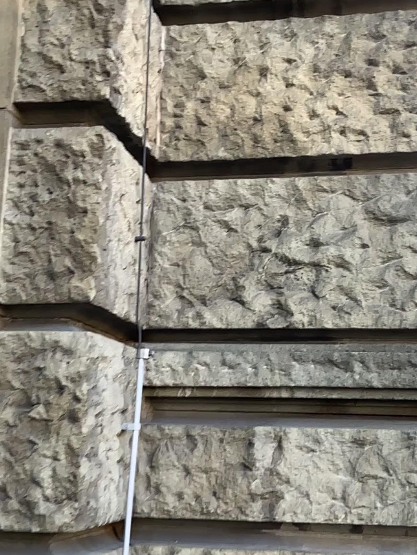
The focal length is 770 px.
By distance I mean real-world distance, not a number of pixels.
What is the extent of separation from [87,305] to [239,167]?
649 mm

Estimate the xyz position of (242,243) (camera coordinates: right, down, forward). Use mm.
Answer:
(99, -96, 2186)

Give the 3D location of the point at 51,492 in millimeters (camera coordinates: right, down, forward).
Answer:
(-347, 478, 1738)

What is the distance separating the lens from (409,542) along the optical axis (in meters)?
1.96

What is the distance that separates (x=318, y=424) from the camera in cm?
201

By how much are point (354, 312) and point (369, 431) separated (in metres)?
0.32

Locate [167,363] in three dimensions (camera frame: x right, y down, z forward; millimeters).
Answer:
(-112, 233, 2111)

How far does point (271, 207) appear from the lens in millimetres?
2184

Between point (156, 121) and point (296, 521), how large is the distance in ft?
3.98

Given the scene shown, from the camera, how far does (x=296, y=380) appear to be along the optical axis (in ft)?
6.70

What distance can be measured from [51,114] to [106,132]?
158mm

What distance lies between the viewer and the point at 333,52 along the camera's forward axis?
2.24 metres

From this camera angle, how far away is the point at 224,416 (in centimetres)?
209

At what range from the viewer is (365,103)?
2180mm

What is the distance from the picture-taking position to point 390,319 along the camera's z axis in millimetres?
2040

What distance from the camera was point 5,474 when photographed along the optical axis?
1746mm

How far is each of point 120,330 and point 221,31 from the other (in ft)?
3.26
